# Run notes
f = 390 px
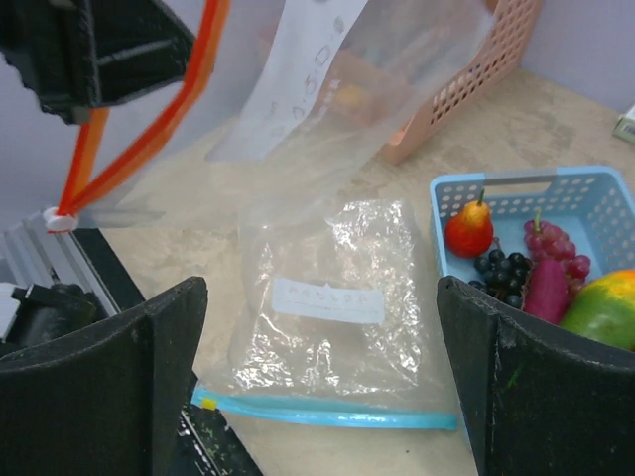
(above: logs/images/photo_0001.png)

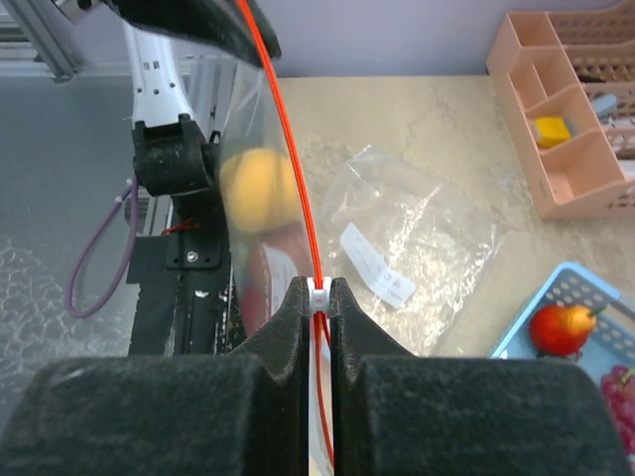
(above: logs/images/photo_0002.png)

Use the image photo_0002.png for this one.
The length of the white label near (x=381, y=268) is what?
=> about 11.4 centimetres
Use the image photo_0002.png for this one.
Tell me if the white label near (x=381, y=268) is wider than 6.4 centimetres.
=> no
